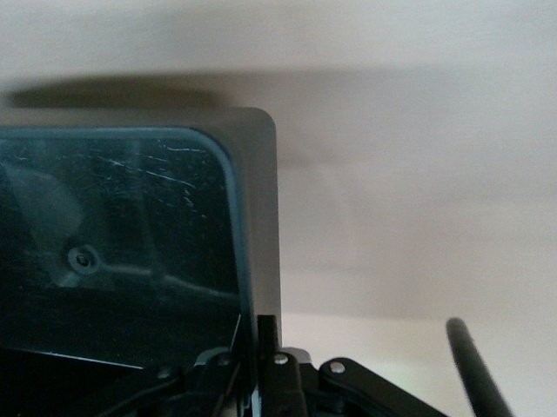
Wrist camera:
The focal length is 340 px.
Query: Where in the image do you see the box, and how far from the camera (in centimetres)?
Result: 252,217, 12 cm
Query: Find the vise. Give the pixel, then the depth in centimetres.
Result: I can't find the vise in this picture.
